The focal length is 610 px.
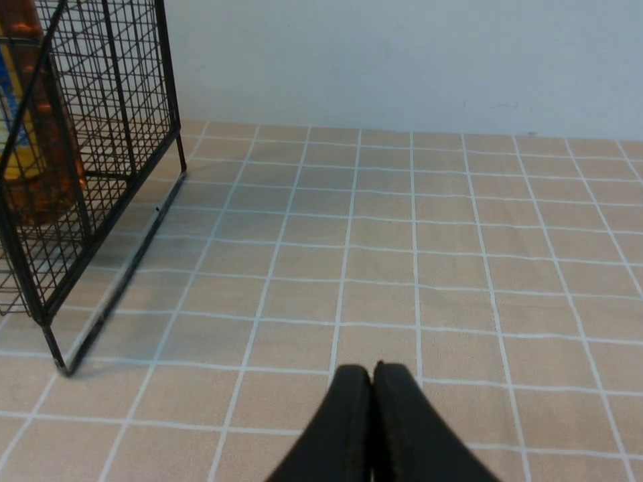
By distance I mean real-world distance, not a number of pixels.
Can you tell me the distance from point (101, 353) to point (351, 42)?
0.478 m

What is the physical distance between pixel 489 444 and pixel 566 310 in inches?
6.44

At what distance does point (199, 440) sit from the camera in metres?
0.405

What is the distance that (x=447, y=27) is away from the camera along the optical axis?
723 millimetres

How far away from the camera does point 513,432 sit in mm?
401

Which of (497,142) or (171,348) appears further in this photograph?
(497,142)

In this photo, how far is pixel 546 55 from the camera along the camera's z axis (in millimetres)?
730

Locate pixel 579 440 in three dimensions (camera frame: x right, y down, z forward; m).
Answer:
(0.170, 0.131, 0.395)

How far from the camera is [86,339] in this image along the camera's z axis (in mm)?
478

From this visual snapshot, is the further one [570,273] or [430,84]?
[430,84]

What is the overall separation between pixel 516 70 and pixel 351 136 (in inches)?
8.58

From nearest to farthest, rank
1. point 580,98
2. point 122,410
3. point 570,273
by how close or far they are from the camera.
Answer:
1. point 122,410
2. point 570,273
3. point 580,98

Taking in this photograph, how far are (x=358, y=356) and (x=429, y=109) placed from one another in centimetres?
43.4

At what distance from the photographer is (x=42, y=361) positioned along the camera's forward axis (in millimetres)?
460

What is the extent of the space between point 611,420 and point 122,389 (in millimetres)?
341

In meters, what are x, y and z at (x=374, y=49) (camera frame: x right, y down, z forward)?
(0.065, -0.236, 0.749)

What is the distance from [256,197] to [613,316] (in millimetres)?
364

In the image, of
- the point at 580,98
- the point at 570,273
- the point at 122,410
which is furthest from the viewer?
the point at 580,98

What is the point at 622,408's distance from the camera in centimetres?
41.7

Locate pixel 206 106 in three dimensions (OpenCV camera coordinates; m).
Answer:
(-0.154, -0.181, 0.823)

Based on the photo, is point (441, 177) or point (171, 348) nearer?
point (171, 348)

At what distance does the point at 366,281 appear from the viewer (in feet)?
1.769

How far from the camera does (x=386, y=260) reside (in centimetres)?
56.3
